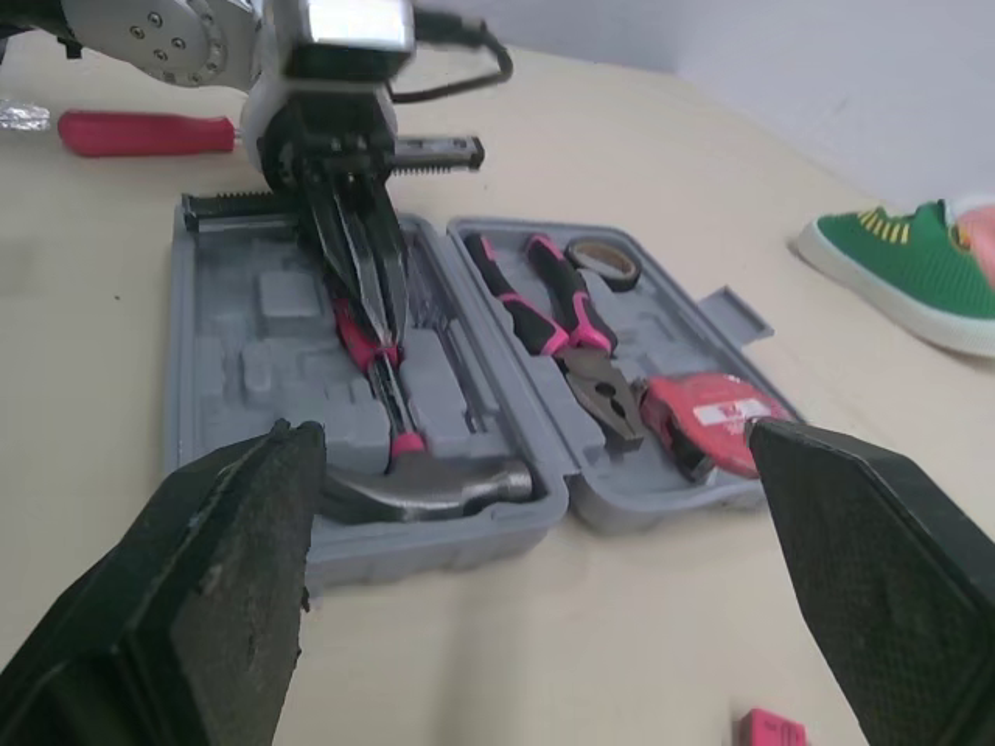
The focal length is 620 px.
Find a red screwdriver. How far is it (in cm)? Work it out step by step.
Location: (150, 134)
Endpoints: (146, 114), (146, 156)
Size in pixels = 156 - 114 = 42 px
Actual size ~ 2.2 cm
Depth = focal length * actual size / size in pixels = 620 * 2.2 / 42 = 32.5 cm
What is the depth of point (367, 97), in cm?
25.5
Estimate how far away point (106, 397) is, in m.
0.21
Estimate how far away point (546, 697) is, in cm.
16.9
